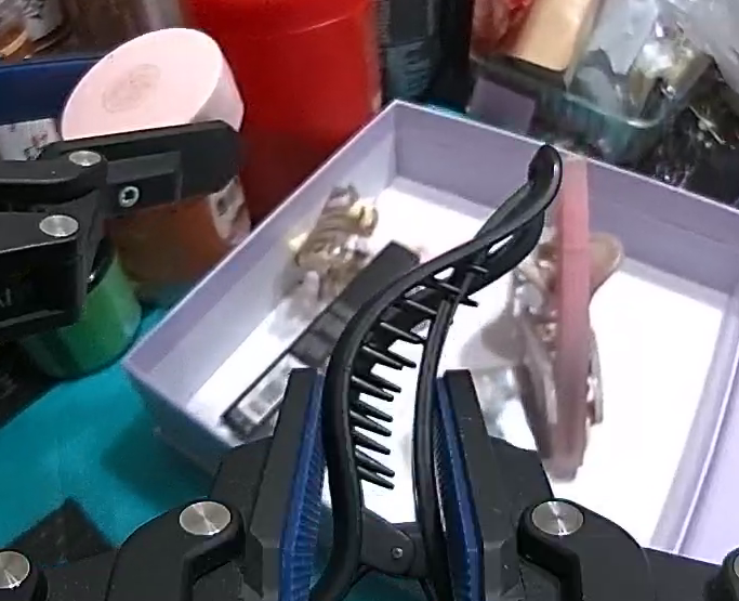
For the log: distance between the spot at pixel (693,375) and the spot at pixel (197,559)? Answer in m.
0.289 m
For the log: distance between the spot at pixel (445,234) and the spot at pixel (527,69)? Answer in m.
0.128 m
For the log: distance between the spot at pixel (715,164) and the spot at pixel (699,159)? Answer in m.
0.013 m
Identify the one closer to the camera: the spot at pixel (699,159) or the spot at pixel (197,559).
the spot at pixel (197,559)
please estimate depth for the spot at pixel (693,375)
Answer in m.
0.300 m
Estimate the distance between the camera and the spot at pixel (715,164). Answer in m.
0.425 m
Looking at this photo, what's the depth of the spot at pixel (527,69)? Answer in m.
0.403 m
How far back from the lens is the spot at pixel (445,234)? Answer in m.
0.377 m
